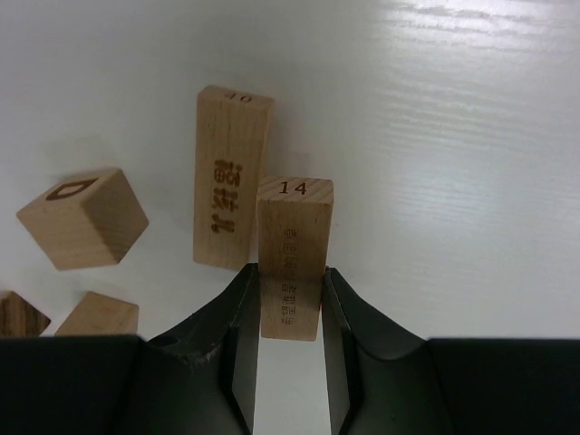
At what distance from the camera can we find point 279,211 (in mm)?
113

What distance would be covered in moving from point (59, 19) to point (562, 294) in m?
0.23

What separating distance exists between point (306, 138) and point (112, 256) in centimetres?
9.0

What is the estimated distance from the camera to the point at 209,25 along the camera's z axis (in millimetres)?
116

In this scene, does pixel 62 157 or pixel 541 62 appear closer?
pixel 541 62

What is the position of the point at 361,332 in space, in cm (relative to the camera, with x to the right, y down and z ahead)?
(1.4, 2.4, 7.8)

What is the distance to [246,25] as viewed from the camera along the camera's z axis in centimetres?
11.5

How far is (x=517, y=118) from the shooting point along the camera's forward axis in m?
0.12

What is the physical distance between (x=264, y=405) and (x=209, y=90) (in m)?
0.21

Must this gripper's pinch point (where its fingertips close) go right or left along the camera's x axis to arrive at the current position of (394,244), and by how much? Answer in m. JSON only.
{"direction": "right", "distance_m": 0.046}

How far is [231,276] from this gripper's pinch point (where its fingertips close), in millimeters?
44

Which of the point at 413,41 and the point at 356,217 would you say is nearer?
the point at 413,41

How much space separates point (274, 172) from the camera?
14.5 centimetres

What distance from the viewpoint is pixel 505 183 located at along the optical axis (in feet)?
0.45

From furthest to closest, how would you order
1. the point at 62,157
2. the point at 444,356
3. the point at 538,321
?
the point at 538,321 > the point at 62,157 > the point at 444,356

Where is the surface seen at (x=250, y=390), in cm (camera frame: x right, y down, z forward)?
(-1.3, 4.7, 9.9)

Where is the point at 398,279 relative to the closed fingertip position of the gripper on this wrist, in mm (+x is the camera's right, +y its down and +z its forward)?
(51, 6, 21)

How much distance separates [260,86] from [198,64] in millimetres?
23

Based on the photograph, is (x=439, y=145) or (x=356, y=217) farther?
(x=356, y=217)

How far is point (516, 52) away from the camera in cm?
11.2

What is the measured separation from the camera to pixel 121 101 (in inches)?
5.26

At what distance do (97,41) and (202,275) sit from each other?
0.359ft

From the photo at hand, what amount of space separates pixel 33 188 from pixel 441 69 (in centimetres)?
17.7

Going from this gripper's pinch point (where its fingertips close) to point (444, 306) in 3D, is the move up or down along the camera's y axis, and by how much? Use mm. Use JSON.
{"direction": "down", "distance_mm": 21}

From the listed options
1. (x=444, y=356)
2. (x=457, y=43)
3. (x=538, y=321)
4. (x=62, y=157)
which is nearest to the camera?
(x=444, y=356)

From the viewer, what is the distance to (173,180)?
0.496 ft

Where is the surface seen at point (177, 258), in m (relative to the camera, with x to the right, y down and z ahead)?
(-0.059, 0.018, 0.176)
